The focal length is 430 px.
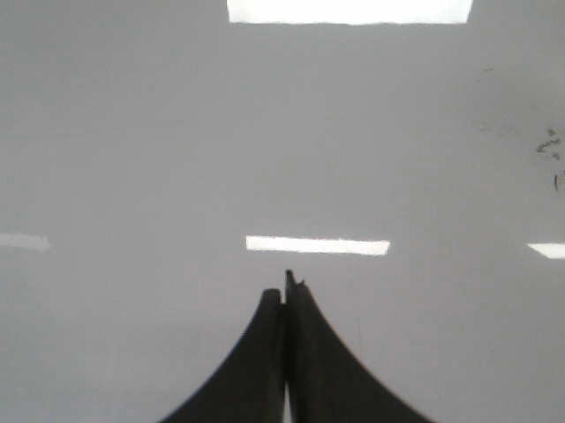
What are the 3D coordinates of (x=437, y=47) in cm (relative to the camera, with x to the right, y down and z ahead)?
(14.7, -14.4, 40.8)

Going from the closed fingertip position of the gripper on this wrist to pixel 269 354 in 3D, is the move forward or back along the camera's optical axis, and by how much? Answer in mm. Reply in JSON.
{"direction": "back", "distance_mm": 36}

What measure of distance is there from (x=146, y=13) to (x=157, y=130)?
0.118m

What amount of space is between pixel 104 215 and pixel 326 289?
0.203 meters

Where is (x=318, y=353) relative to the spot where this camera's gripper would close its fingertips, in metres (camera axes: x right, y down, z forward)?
(0.004, -0.004, -0.036)

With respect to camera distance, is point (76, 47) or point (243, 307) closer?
point (243, 307)

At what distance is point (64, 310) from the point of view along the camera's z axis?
1.201 feet

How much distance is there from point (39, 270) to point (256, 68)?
0.261 meters

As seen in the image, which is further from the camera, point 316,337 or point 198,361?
point 198,361

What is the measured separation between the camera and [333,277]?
0.370m

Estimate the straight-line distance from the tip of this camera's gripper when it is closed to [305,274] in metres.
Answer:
0.257

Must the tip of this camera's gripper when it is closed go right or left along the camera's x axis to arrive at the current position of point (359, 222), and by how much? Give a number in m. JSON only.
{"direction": "right", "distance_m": 0.067}

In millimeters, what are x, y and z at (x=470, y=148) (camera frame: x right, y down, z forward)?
(171, -47, 391)

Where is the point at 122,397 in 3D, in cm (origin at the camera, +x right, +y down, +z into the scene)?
(-12.7, 15.8, 35.3)

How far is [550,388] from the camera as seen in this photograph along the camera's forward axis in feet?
1.155

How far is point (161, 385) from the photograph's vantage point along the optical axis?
35.5 centimetres

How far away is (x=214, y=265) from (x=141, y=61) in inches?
8.03

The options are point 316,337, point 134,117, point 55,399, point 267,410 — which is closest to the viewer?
point 267,410

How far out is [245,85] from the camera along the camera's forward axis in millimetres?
405

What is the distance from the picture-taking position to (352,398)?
6.6 centimetres

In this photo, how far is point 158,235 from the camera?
0.378 m

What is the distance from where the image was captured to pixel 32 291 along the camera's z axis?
0.369 metres

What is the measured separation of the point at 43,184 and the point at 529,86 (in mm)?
446

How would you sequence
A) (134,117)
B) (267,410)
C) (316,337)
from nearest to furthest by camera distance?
(267,410) → (316,337) → (134,117)

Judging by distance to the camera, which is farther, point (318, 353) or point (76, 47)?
point (76, 47)

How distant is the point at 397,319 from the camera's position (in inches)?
14.29

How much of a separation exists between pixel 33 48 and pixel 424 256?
15.96 inches
